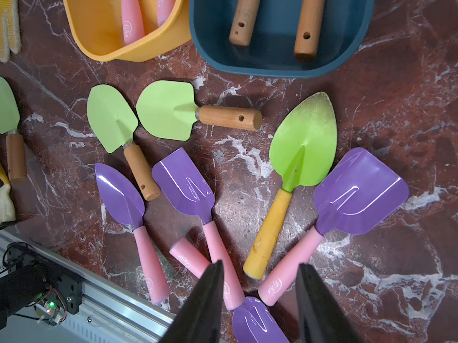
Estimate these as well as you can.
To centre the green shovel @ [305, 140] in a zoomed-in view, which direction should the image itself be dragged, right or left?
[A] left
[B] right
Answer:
A
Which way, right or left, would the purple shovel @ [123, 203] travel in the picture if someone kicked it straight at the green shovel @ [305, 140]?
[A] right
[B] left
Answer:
A
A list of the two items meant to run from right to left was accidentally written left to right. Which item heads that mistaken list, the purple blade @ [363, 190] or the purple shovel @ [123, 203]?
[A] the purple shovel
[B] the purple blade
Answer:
A
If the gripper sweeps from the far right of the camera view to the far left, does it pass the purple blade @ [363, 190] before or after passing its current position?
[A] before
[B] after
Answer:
A
